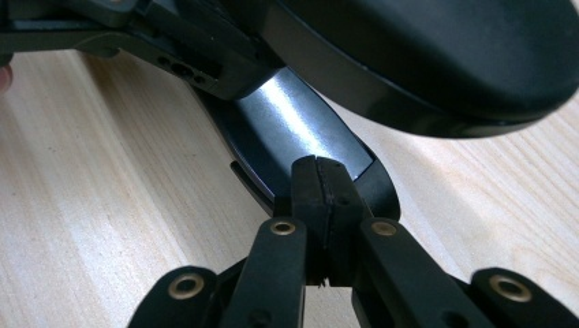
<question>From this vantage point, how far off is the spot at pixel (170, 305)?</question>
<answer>4.9 cm.</answer>
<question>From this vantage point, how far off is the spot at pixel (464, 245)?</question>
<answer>12.8 cm.</answer>
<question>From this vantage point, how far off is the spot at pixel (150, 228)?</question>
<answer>11.7 cm.</answer>
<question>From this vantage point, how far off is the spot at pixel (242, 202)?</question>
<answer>12.5 cm.</answer>
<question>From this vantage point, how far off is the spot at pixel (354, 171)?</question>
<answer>11.9 cm.</answer>
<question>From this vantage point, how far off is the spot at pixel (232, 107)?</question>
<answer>12.6 cm.</answer>
